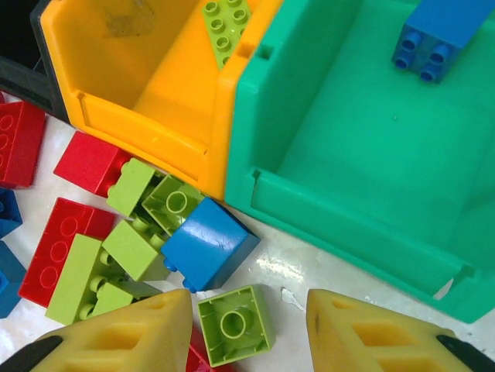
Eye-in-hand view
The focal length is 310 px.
Up or down relative to the camera picture to get the arm pointing at the orange-yellow bin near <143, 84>?
(1) down (2) up
2

Is the blue brick near <212, 243> or the lime green brick near <90, 266> nearer my end effector?
(1) the blue brick (2) the lime green brick
1

In which lateral direction, left or right, does the orange-yellow bin sit relative to the gripper?
(1) right (2) left
2

The orange-yellow bin: how far in front of the fingers, along the direction the hand points?
(1) 16.7 cm (2) 8.7 cm (3) 31.9 cm (4) 61.1 cm
1

